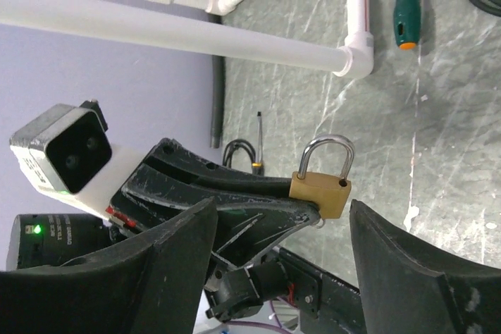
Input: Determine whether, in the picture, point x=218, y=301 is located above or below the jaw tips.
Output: Below.
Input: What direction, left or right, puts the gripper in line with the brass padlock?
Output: Right.
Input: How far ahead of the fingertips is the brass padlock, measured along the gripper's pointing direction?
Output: 2.9 centimetres.
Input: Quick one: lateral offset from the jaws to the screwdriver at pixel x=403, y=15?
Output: Right by 11.6 centimetres.
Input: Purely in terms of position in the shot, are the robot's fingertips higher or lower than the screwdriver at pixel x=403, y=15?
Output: Lower.
